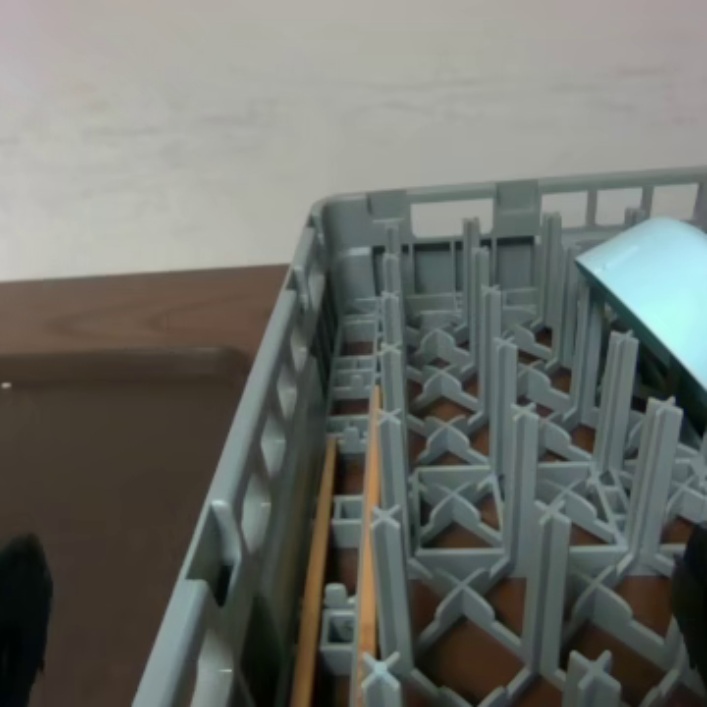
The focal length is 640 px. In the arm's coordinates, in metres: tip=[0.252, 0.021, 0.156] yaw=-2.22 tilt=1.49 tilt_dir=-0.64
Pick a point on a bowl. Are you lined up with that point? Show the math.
Bowl: pixel (702, 325)
Going straight down, the gripper lands: below the picture
Offset right in the picture ~ 0.143 m
Offset up in the picture ~ 0.182 m
Picture right, in the arm's axes = (cos(yaw), sin(yaw)) = (cos(-2.22), sin(-2.22)) = (-0.605, -0.797)
Picture up, in the arm's axes = (-sin(yaw), cos(yaw)) = (0.797, -0.605)
Move = offset right * picture right + offset up * picture up = 0.143 * (-0.605, -0.797) + 0.182 * (0.797, -0.605) = (0.059, -0.224) m
Target = tip + move = (0.252, 0.021) + (0.059, -0.224) = (0.311, -0.203) m
Length of the move = sqrt(0.059**2 + (-0.224)**2) = 0.232 m
Lined up (within 0.02 m)? 0.232 >= 0.02, so no
